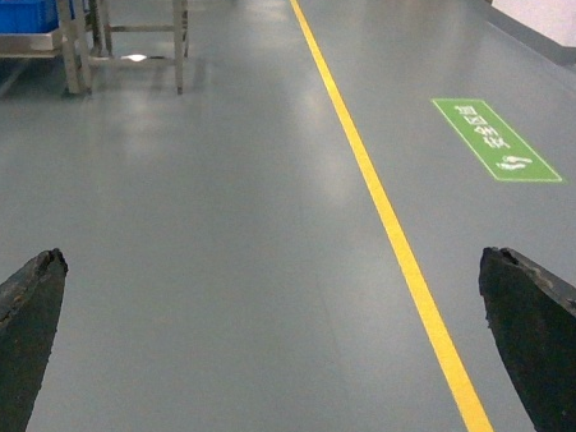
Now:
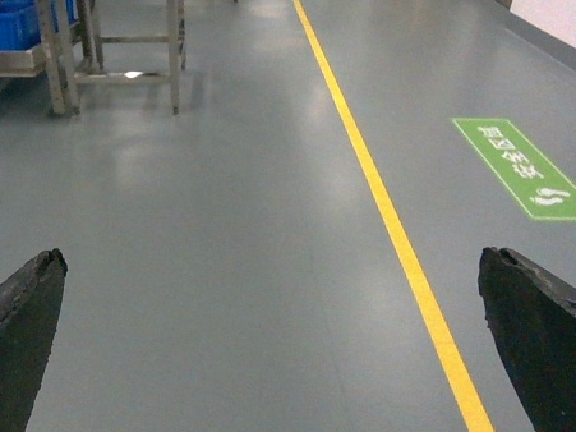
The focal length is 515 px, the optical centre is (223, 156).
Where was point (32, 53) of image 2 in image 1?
[51, 36]
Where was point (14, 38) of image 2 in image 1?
[35, 23]
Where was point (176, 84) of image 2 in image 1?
[180, 69]
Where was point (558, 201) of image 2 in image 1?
[521, 166]
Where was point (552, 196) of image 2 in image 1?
[516, 162]
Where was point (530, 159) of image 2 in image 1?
[499, 132]
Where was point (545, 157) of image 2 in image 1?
[513, 131]
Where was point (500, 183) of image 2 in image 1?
[471, 152]
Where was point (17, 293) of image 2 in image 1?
on the gripper
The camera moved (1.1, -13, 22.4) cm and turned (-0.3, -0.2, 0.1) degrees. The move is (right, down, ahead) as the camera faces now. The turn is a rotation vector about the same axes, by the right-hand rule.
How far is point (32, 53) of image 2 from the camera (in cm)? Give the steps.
Match in image 1: (51, 36)
Lens distortion: small
Corrected for the turn = (51, 36) rotated by (0.3, 0.2, -0.1) degrees = (53, 34)
Shift in x = 53 − 32 = 21 px
Pixels from centre = 53 − 223 = -170 px
Depth = (focal length × move right − pixels from centre × move ahead) ÷ shift = (515 × 1.1 − (-170) × 22.4) ÷ 21 = (566.5 − (-3808)) ÷ 21 = 4374.5 ÷ 21 = 208.3 cm
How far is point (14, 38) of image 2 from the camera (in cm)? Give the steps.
Match in image 1: (35, 23)
Lens distortion: small
Corrected for the turn = (35, 23) rotated by (0.3, 0.2, -0.1) degrees = (37, 21)
Shift in x = 37 − 14 = 23 px
Pixels from centre = 37 − 223 = -186 px
Depth = (focal length × move right − pixels from centre × move ahead) ÷ shift = (515 × 1.1 − (-186) × 22.4) ÷ 23 = (566.5 − (-4166.4)) ÷ 23 = 4732.9 ÷ 23 = 205.8 cm
